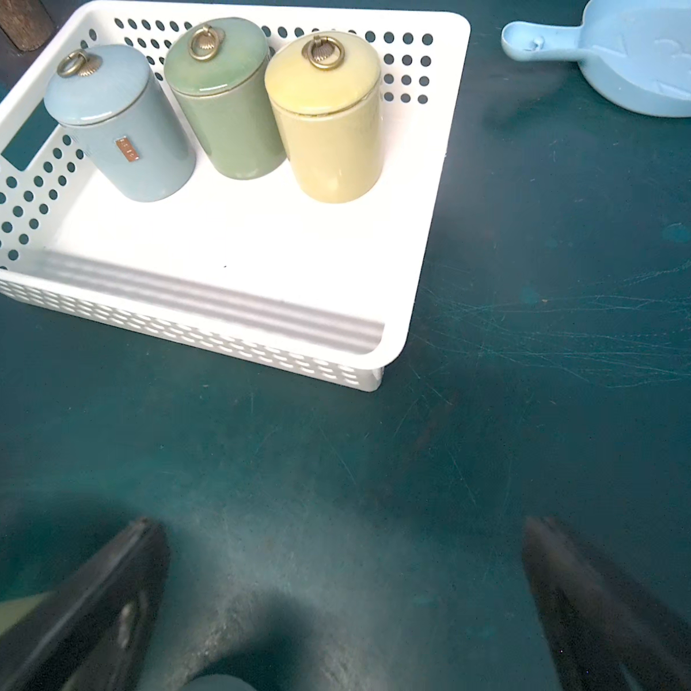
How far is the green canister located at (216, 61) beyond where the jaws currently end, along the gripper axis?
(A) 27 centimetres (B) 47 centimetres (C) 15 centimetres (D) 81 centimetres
(A)
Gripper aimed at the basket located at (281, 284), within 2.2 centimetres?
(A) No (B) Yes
(A)
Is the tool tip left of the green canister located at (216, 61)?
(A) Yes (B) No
(B)
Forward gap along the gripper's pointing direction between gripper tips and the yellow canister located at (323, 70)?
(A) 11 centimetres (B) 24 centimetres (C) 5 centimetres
(B)
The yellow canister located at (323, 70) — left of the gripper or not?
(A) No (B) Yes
(B)
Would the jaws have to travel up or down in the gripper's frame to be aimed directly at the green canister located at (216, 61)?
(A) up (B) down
(A)
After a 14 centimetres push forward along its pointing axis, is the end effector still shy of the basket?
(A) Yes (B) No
(A)
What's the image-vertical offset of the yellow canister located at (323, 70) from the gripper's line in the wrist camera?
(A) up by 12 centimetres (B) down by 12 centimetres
(A)
